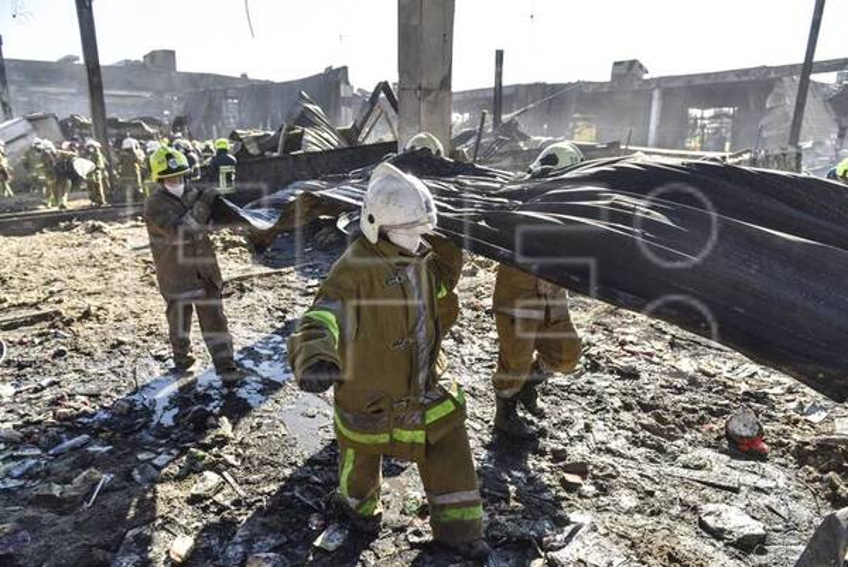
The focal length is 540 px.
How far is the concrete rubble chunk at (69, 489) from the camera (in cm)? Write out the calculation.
Edges: (33, 499), (105, 475)
Physical size ≈ 40.9 cm
Apparent size = √((105 − 33)² + (499 − 475)²) = 76 px
Distance from the camera = focal length × physical size ÷ apparent size = 540 × 40.9 ÷ 76 = 290.6 cm
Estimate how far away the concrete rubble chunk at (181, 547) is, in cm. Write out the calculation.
Edges: (180, 534), (180, 564)
Physical size ≈ 13.6 cm
Apparent size = 564 − 534 = 30 px
Distance from the camera = focal length × physical size ÷ apparent size = 540 × 13.6 ÷ 30 = 244.8 cm
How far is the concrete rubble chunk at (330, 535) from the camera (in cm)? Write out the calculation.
Edges: (319, 549), (343, 526)
Physical size ≈ 15.4 cm
Apparent size = √((343 − 319)² + (549 − 526)²) = 33 px
Distance from the camera = focal length × physical size ÷ apparent size = 540 × 15.4 ÷ 33 = 252.0 cm
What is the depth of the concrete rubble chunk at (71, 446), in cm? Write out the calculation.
Edges: (48, 453), (90, 437)
Physical size ≈ 28.5 cm
Apparent size = √((90 − 48)² + (453 − 437)²) = 45 px
Distance from the camera = focal length × physical size ÷ apparent size = 540 × 28.5 ÷ 45 = 342.0 cm
